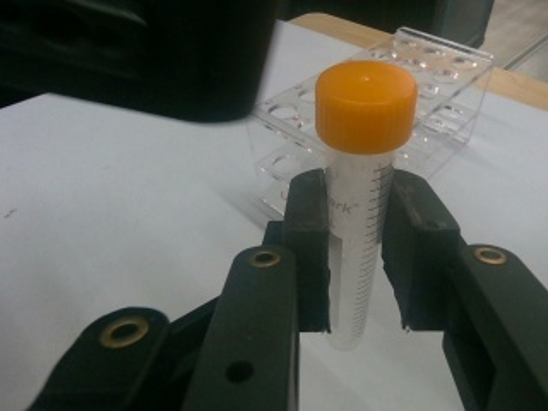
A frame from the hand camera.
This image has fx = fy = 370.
* **width (the orange cap) (centimeters):** 1.7
* **viewer distance to the orange cap (centimeters):** 6.4
